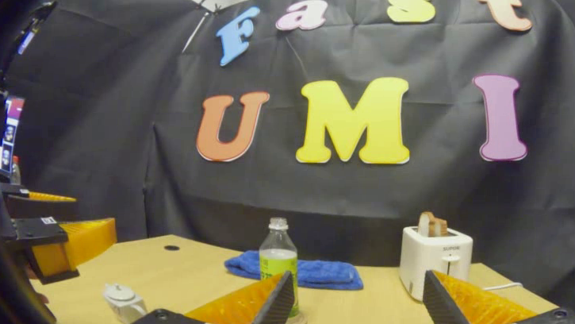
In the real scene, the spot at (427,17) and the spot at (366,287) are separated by 97.1 cm, point to point.
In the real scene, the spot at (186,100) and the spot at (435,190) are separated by 104.4 cm, point to point.
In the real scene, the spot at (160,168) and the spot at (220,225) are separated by 44.0 cm, point to point.
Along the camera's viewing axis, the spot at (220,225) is 82.5 cm out.
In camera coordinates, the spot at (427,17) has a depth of 65.0 cm.
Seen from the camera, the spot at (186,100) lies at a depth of 104.7 cm.
